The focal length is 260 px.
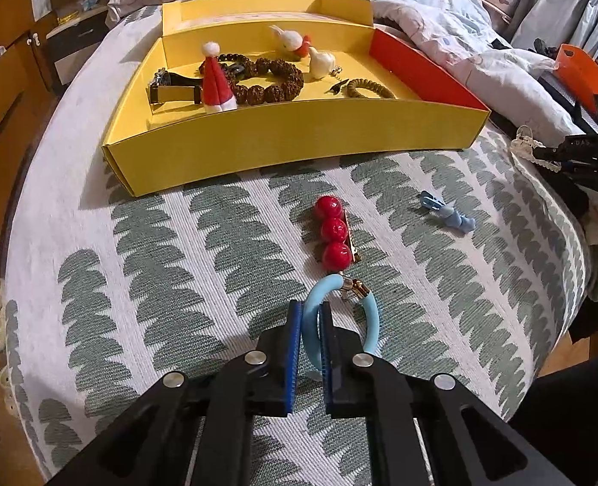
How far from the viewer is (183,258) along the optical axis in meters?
0.161

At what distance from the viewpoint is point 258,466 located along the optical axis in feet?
0.346

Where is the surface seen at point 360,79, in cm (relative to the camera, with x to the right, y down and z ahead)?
(6.8, -18.4, 25.2)

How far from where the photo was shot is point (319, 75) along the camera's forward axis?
24.9 centimetres

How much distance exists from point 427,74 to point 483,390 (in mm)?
335

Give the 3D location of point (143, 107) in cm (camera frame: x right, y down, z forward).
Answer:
(-14.5, -12.5, 19.1)

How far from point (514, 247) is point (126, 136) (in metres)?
0.353

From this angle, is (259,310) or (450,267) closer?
(259,310)

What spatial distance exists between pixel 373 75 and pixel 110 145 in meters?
0.313

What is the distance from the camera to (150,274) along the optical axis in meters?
0.150

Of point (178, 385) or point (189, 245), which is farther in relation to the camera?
point (189, 245)

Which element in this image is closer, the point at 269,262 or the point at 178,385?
the point at 178,385

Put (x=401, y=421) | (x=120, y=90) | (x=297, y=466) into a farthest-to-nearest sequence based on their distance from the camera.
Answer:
(x=120, y=90), (x=297, y=466), (x=401, y=421)

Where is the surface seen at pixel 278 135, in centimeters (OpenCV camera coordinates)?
(-1.4, -7.2, 16.7)

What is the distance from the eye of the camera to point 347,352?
0.083 metres

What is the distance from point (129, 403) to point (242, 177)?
0.583ft

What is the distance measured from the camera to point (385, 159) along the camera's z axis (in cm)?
21.2

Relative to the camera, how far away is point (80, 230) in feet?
0.495

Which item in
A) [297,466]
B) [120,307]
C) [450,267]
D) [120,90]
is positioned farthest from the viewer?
[120,90]

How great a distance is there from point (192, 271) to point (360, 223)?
12.1 cm

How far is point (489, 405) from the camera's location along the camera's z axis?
0.132m

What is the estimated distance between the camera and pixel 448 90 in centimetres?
22.6

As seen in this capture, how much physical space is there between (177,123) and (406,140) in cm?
17.7
